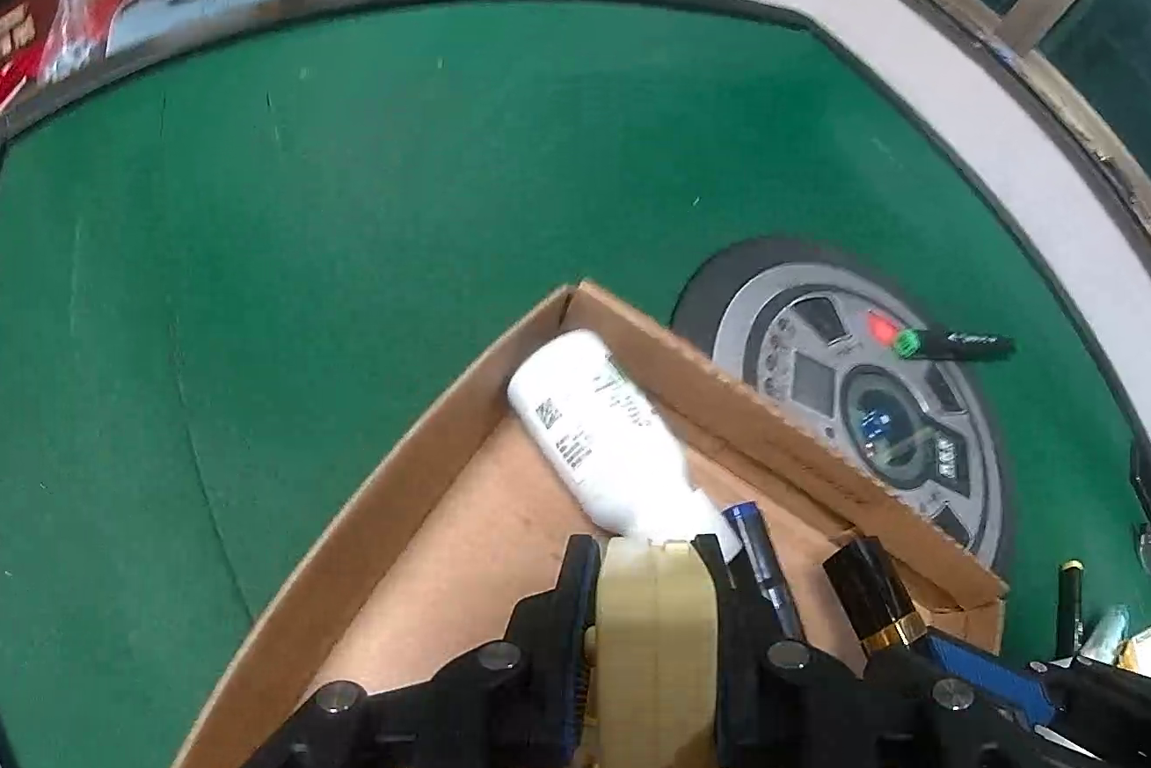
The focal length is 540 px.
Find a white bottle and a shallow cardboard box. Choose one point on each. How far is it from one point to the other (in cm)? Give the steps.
White bottle: at (599, 430), depth ≈ 14.7 cm
Shallow cardboard box: at (462, 525), depth ≈ 15.3 cm
Offset across the image ≈ 5.1 cm
Depth offset = 15.3 − 14.7 = 0.6 cm
Straight-line distance = √(offset across the image² + depth offset²) = √(5.1² + 0.6²) = 5.1 cm
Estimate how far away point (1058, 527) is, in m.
0.276
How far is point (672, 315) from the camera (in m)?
0.225
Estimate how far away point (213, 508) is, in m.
0.127
